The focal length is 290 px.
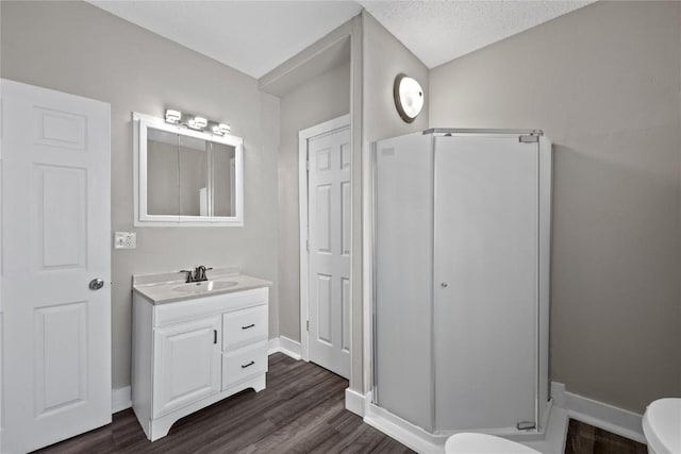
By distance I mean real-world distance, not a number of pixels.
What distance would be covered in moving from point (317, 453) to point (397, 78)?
101 inches

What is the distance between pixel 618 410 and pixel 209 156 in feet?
11.0

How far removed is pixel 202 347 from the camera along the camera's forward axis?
191 centimetres

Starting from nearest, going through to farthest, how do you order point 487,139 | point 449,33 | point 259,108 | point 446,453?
point 446,453, point 487,139, point 449,33, point 259,108

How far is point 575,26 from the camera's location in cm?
199

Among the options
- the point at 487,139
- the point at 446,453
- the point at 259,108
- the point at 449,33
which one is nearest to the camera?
the point at 446,453

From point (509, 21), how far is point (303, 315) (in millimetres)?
2865

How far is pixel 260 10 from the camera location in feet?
6.45

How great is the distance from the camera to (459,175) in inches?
66.4

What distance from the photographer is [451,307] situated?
5.58ft

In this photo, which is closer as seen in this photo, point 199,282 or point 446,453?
point 446,453

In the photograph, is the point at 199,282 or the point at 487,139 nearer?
the point at 487,139

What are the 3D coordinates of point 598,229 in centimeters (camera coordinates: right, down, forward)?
(168, 1, 191)

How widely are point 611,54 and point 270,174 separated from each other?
8.85 feet

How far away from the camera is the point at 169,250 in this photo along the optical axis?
87.6 inches

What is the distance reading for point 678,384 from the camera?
5.48 ft

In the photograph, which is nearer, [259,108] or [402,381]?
[402,381]

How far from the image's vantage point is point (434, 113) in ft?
8.98

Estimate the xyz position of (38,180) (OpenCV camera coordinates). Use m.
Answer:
(-1.68, -0.26, 1.64)

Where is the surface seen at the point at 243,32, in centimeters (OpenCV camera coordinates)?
(-72, -144, 218)

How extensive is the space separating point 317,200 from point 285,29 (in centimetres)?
133

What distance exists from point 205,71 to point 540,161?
2.56 metres

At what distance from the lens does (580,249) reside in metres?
1.97
